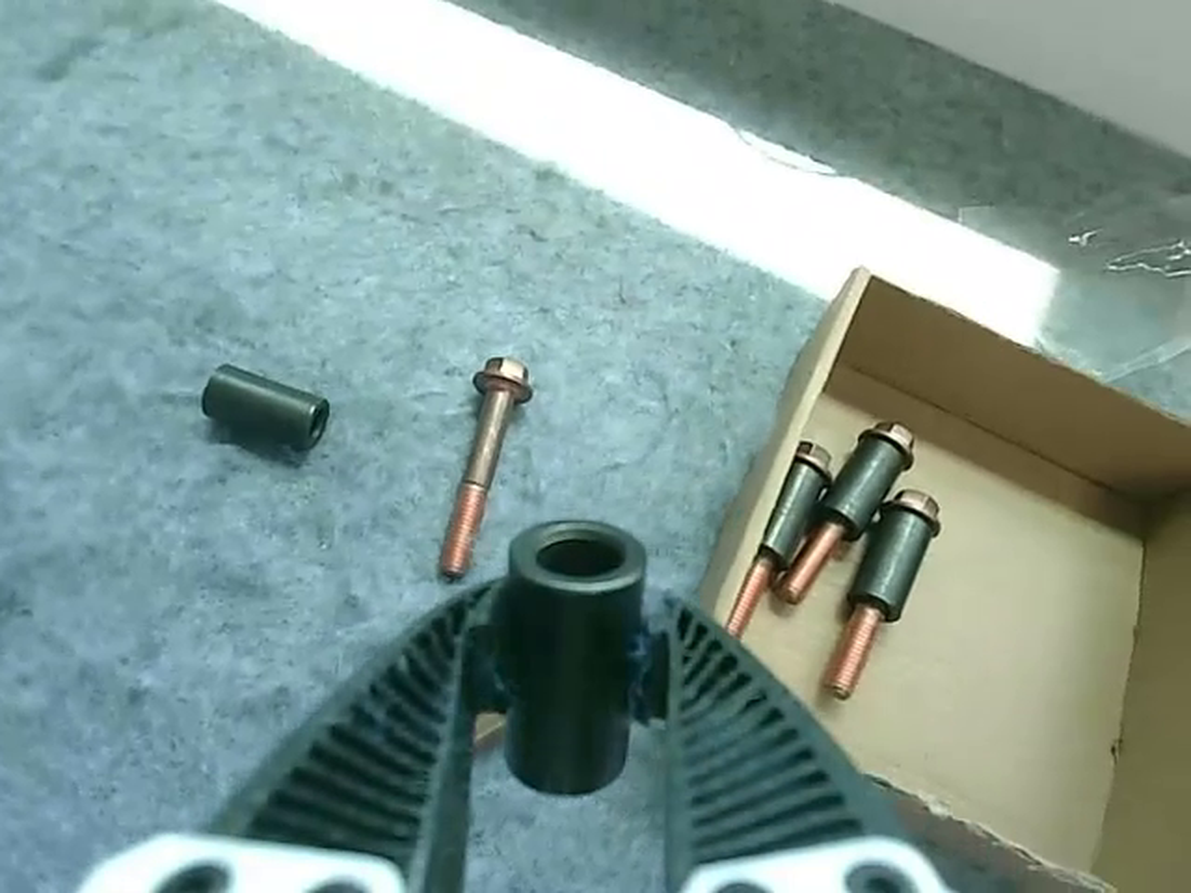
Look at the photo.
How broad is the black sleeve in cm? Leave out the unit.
2
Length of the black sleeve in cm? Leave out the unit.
4
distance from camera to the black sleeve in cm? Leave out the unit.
11
